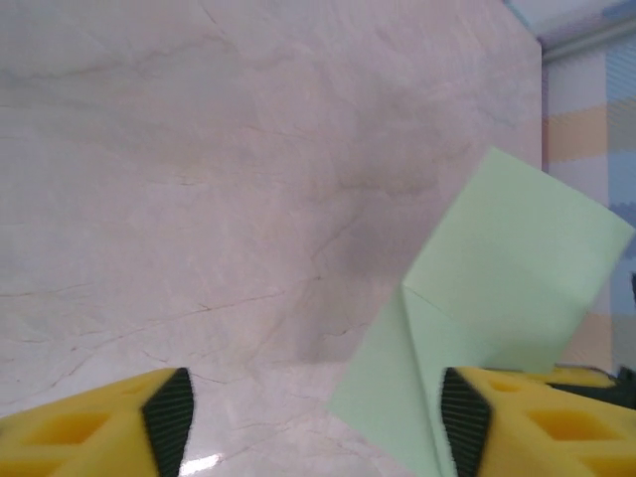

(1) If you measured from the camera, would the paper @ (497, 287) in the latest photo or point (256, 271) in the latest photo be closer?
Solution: the paper @ (497, 287) in the latest photo
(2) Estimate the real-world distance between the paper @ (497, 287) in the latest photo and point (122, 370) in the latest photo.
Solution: 21.5 cm
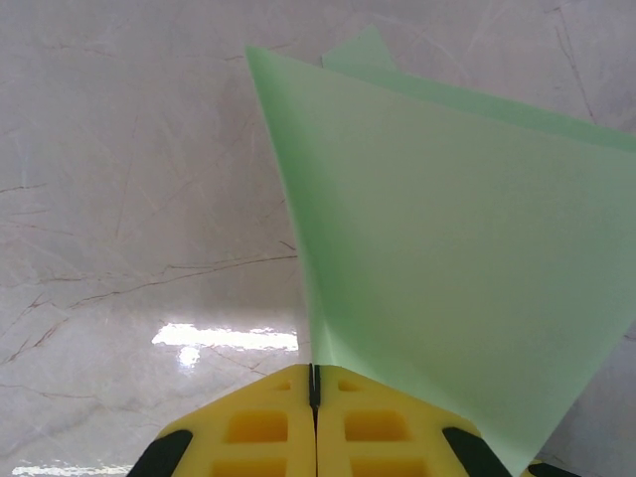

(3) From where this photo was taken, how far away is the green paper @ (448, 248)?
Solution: 11.3 cm
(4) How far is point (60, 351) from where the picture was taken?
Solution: 11.3 cm
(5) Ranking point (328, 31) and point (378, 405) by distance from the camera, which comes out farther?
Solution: point (328, 31)
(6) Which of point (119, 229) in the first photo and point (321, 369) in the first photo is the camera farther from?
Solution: point (321, 369) in the first photo
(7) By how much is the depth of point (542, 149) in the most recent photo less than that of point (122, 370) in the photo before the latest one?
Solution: 10.7 cm
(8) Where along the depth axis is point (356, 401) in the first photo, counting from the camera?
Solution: 24.3 cm
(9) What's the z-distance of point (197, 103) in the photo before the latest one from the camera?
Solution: 25.1 cm
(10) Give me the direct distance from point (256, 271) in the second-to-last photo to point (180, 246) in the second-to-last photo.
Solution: 5.7 cm
